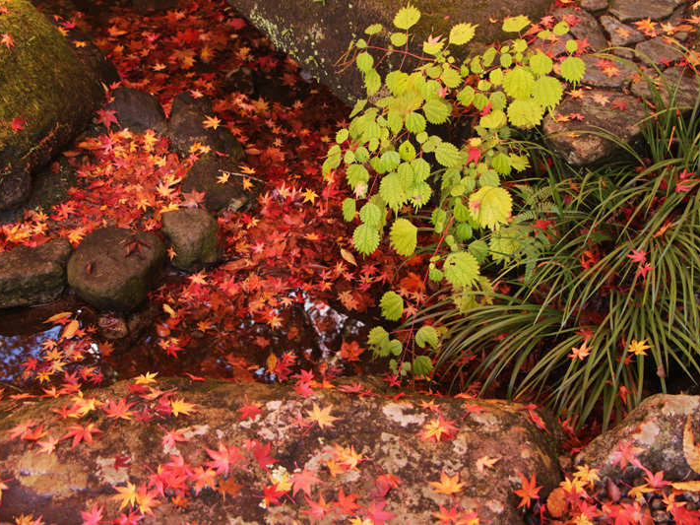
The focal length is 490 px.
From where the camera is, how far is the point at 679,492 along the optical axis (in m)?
1.86

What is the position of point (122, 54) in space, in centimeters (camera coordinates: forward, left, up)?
(515, 242, 221)

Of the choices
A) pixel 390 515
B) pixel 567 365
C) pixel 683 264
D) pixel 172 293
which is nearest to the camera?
pixel 390 515

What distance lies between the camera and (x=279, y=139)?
15.1ft

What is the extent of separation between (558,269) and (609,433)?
42.9 inches

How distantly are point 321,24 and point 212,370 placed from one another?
268 centimetres

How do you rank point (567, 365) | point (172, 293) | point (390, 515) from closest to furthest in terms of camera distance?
1. point (390, 515)
2. point (567, 365)
3. point (172, 293)

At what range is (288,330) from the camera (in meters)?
3.40

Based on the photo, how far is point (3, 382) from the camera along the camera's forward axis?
296 cm

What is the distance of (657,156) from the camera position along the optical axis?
2.76 metres

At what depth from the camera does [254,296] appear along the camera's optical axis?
3536 mm

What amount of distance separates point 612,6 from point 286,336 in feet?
10.5

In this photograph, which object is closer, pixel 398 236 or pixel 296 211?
pixel 398 236

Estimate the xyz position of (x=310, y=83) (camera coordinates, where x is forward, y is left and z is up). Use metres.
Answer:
(5.23, 0.42, 1.91)

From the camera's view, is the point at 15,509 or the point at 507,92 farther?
the point at 507,92

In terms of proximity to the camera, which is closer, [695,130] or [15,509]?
[15,509]

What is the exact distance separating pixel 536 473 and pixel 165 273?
9.13 feet

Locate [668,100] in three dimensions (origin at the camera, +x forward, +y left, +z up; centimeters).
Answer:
(293, -186, 94)

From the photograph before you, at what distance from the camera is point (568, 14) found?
11.0 ft

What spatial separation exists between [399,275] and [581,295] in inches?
52.1

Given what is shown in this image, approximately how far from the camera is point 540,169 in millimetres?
3174

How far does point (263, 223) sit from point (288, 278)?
56 cm

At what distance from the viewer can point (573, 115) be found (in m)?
2.97
